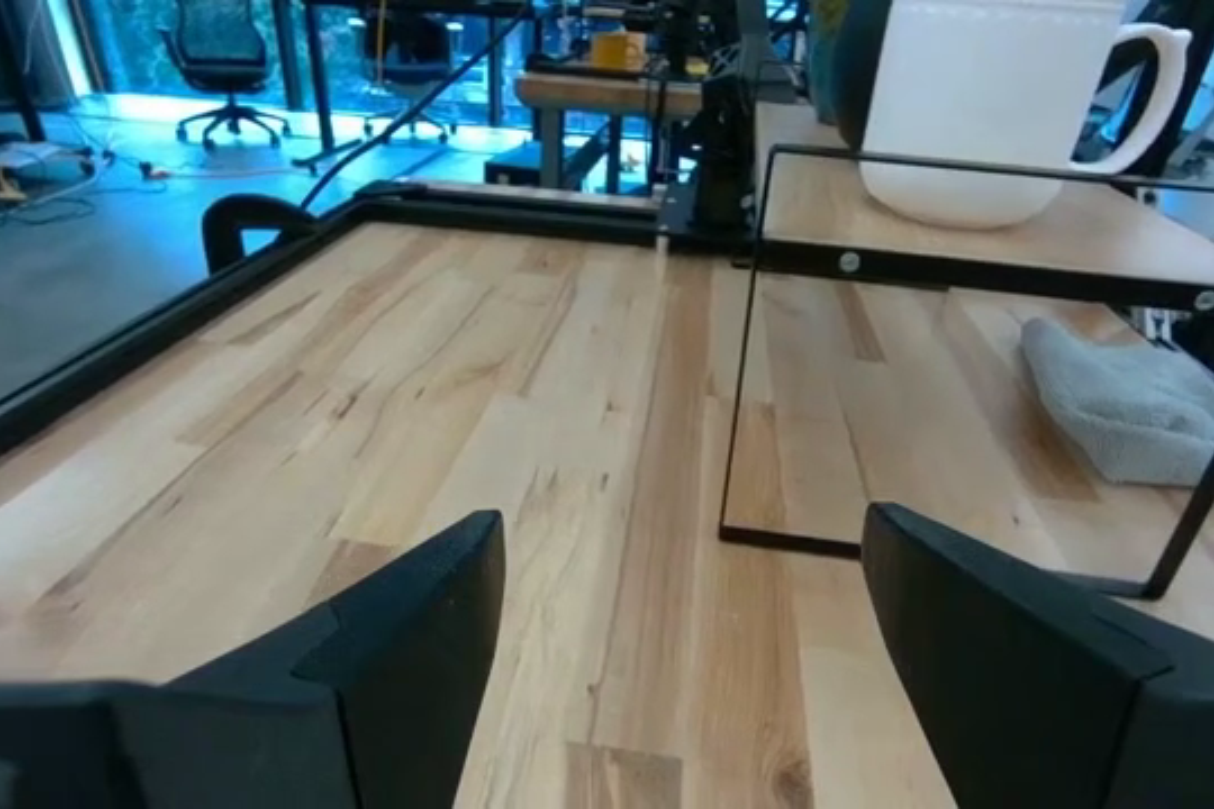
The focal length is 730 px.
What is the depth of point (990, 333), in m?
0.610
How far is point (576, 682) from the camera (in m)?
0.279
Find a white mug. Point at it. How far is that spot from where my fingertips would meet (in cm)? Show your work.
Where the fingertips would meet: pixel (681, 539), depth ≈ 11.0 cm
White mug: pixel (990, 70), depth ≈ 28.1 cm
Ahead = object depth − fingertip depth = 28.1 − 11.0 = 17.1 cm
Right of the fingertips ≈ 13.6 cm
Down from the fingertips ≈ -15.2 cm
Distance = √(ahead² + right² + down²) = √(17.1² + 13.6² + (-15.2)²) = 26.6 cm
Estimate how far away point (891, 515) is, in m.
0.100
